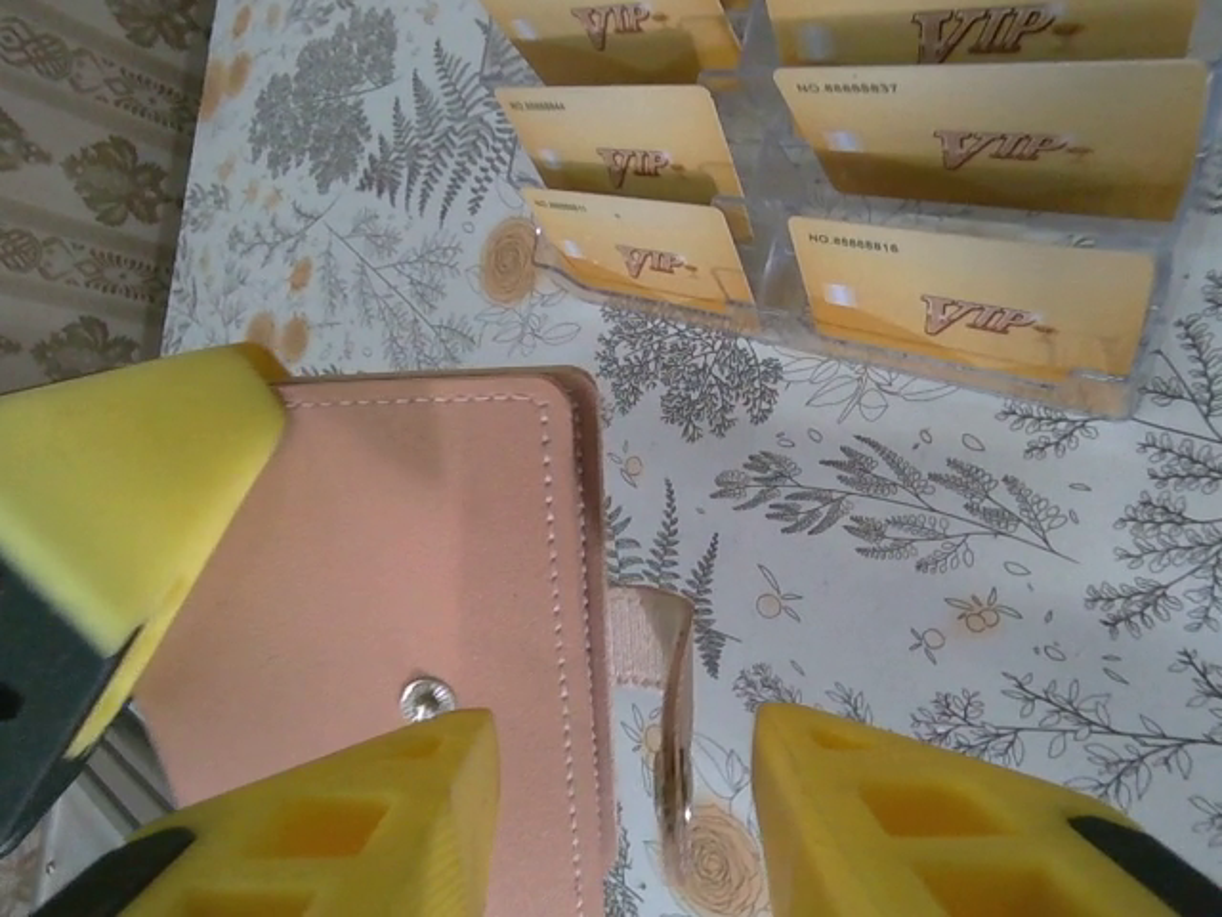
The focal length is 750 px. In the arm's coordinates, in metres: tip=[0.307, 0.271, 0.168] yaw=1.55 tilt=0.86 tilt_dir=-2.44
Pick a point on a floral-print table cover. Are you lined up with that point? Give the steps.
Floral-print table cover: pixel (965, 572)
Spot straight below the gripper: (946, 644)
Error right in the picture ≈ 0.008 m
Error up in the picture ≈ 0.021 m
Picture right, in the arm's axes = (cos(yaw), sin(yaw)) = (cos(1.55), sin(1.55)) = (0.021, 1.000)
Picture up, in the arm's axes = (-sin(yaw), cos(yaw)) = (-1.000, 0.021)
Move = error right × picture right + error up × picture up = 0.008 × (0.021, 1.000) + 0.021 × (-1.000, 0.021) = (-0.021, 0.008) m
Goal = tip + move = (0.307, 0.271) + (-0.021, 0.008) = (0.286, 0.279) m
Distance to move = √((-0.021)² + 0.008²) = 0.022 m
Lined up (within 0.02 m)? 0.022 ≥ 0.02, so no
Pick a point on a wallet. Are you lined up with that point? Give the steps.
Wallet: pixel (405, 568)
Spot straight below the gripper: (946, 644)
Error right in the picture ≈ -0.036 m
Error up in the picture ≈ 0.023 m
Picture right, in the arm's axes = (cos(yaw), sin(yaw)) = (cos(1.55), sin(1.55)) = (0.021, 1.000)
Picture up, in the arm's axes = (-sin(yaw), cos(yaw)) = (-1.000, 0.021)
Move = error right × picture right + error up × picture up = -0.036 × (0.021, 1.000) + 0.023 × (-1.000, 0.021) = (-0.024, -0.036) m
Goal = tip + move = (0.307, 0.271) + (-0.024, -0.036) = (0.283, 0.235) m
Distance to move = √((-0.024)² + (-0.036)²) = 0.043 m
Lined up (within 0.02 m)? 0.043 ≥ 0.02, so no
